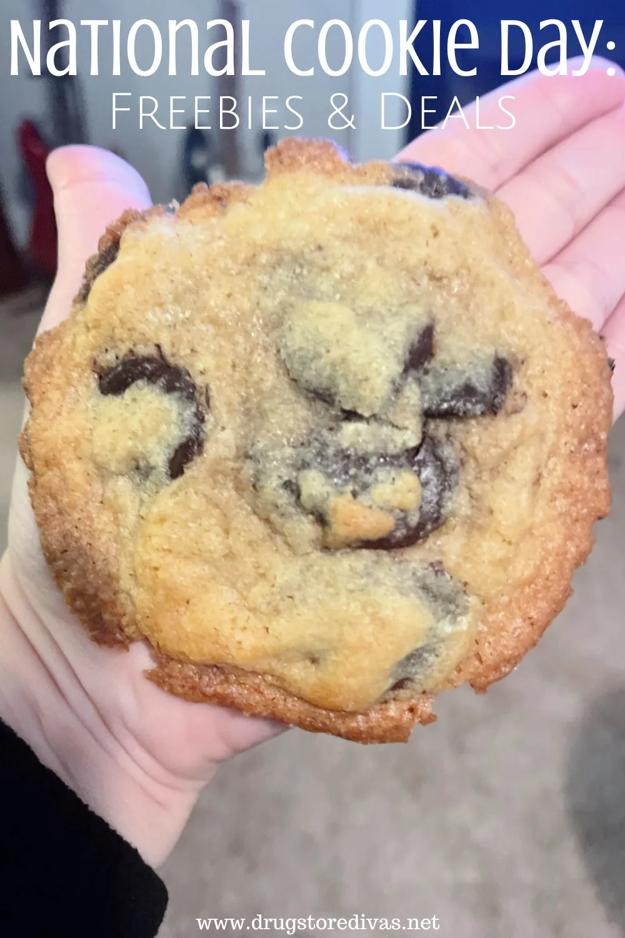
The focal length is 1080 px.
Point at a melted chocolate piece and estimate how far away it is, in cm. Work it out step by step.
Location: (407, 461)
Opposite edges: (301, 461), (447, 498)
Size in pixels = √((447 - 301)² + (498 - 461)²) = 151 px
True size ≈ 2.6 cm
Distance = focal length · true size / size in pixels = 1080 · 2.6 / 151 = 18.6 cm
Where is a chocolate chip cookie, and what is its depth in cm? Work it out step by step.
Location: (317, 444)
Opposite edges: (26, 425), (602, 458)
Size in pixels = √((602 - 26)² + (458 - 425)²) = 577 px
True size ≈ 10.1 cm
Distance = focal length · true size / size in pixels = 1080 · 10.1 / 577 = 18.9 cm
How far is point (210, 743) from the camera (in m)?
0.23
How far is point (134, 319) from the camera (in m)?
0.19
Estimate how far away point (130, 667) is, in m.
0.22
